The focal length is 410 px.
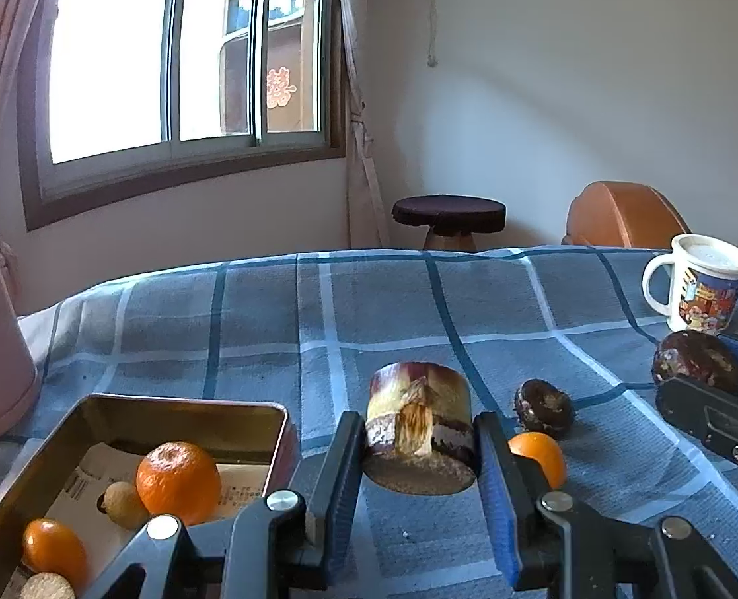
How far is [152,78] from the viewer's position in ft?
3.786

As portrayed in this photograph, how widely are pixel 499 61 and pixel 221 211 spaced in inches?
72.16

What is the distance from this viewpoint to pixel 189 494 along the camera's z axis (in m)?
0.168

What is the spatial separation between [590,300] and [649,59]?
94.01 inches

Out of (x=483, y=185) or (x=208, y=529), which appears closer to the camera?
(x=208, y=529)

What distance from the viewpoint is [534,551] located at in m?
0.063

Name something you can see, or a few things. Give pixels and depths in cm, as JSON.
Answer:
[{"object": "dark stool", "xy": [449, 214], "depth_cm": 200.9}, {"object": "dark wrinkled fruit", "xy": [542, 405], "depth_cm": 22.7}, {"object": "white cartoon mug", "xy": [701, 293], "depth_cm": 30.1}]

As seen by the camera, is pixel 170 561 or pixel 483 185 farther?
pixel 483 185

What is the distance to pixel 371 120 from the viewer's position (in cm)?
251.1

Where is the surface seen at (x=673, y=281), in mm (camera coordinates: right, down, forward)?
(320, -24, 342)

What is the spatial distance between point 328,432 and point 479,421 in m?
0.158

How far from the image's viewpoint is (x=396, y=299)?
1.226 ft

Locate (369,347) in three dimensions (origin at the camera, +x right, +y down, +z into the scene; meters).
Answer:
(0.000, 0.039, 0.334)

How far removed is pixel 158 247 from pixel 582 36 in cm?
245.4

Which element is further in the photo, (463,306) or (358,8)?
(358,8)

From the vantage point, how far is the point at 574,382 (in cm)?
28.0

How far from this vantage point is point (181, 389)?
0.296m

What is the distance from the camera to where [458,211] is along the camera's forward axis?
2007 mm
